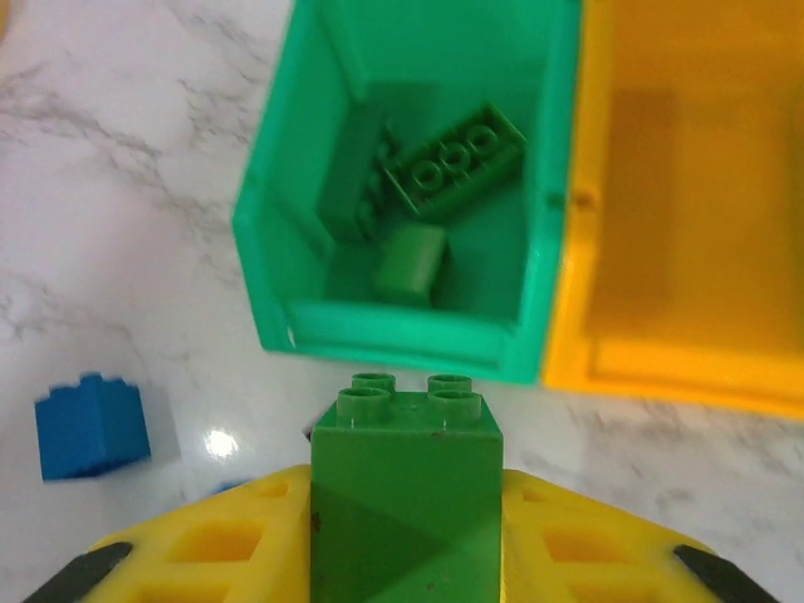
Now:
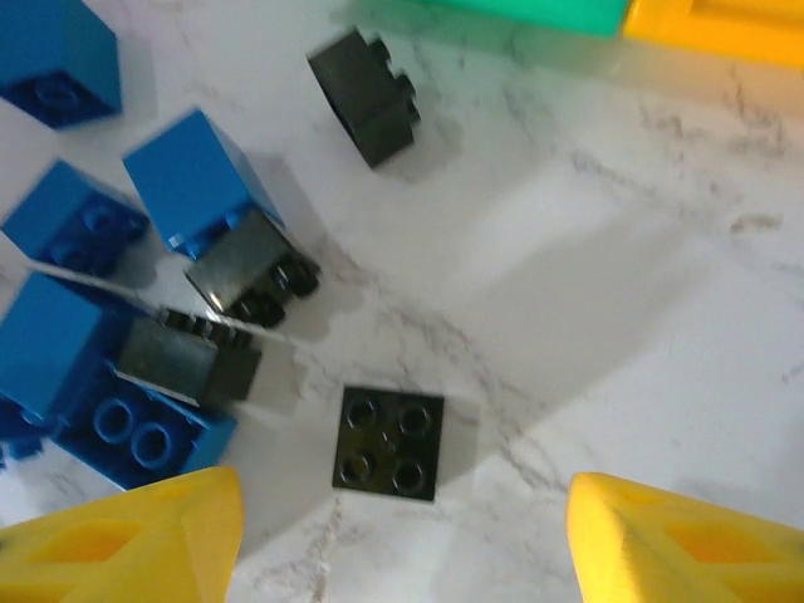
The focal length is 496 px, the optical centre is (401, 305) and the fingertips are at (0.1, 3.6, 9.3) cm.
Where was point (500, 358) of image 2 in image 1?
out of view
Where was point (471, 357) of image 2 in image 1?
out of view
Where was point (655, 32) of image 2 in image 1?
[567, 385]
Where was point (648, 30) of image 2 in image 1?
[562, 384]
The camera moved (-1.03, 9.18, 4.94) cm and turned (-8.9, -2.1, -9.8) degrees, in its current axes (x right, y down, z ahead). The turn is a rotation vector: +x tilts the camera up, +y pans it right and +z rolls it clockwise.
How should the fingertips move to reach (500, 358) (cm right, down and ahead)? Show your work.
Same point in image 1: out of view, so can't triangulate
Estimated depth: about 16.6 cm
Right of the camera = (x - centre x) * depth / focal length = (500 - 401) * 16.6 / 496 = 3.3 cm
Down from the camera = (y - centre y) * depth / focal length = (358 - 305) * 16.6 / 496 = 1.8 cm
Offset = (right, down, depth) - fingertips = (3.3, 1.8, 16.6) - (0.1, 3.6, 9.3) = (3.2, -1.8, 7.3) cm
Would closing now pinch that exact spot? no
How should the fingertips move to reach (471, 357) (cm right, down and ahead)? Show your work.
Same point in image 1: out of view, so can't triangulate
Estimated depth: about 16.8 cm
Right of the camera = (x - centre x) * depth / focal length = (471 - 401) * 16.8 / 496 = 2.4 cm
Down from the camera = (y - centre y) * depth / focal length = (357 - 305) * 16.8 / 496 = 1.8 cm
Offset = (right, down, depth) - fingertips = (2.4, 1.8, 16.8) - (0.1, 3.6, 9.3) = (2.3, -1.8, 7.5) cm
Would closing now pinch that exact spot? no
